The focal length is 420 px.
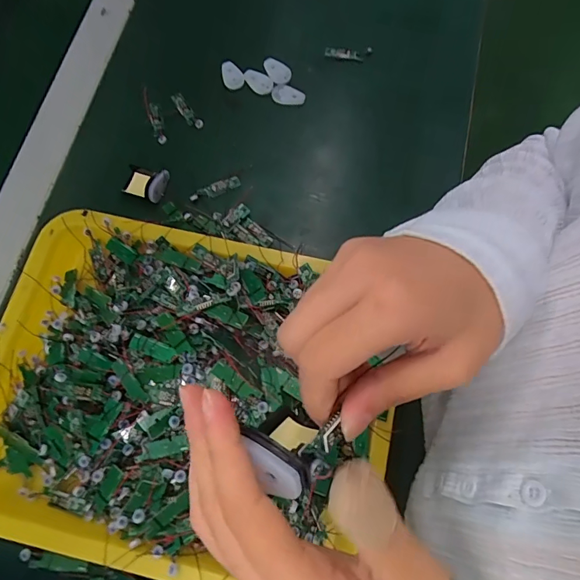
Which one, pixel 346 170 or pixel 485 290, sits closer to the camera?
pixel 485 290

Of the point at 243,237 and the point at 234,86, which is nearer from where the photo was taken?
the point at 243,237

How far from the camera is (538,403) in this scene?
7.99 inches

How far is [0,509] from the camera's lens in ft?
1.033

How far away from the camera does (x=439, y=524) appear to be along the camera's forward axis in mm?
254

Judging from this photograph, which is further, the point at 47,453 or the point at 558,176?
the point at 47,453

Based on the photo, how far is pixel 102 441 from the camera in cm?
31.9

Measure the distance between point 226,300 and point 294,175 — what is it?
0.572ft

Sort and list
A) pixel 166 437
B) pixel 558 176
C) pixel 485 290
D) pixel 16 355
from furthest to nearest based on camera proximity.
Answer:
pixel 16 355 → pixel 166 437 → pixel 558 176 → pixel 485 290

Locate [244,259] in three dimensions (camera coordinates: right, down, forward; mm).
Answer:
(-39, -26, 363)

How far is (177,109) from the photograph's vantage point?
448 mm

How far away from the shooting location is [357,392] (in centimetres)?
16.6

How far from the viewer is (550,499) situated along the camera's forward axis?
18.2 cm

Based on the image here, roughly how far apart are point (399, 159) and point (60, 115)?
37.7 cm

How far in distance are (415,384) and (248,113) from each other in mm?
377

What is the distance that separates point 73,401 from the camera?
1.084 ft

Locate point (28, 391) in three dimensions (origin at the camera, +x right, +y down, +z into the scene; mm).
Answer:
(-213, 83, 341)

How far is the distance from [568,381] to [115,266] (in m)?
0.344

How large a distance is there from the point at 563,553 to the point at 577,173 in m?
0.200

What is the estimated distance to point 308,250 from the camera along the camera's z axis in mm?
403

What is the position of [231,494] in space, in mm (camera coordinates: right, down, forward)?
(-19, 68, 138)

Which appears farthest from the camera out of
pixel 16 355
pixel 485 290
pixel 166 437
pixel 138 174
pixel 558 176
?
pixel 138 174

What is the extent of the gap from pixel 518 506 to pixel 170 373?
0.243 meters
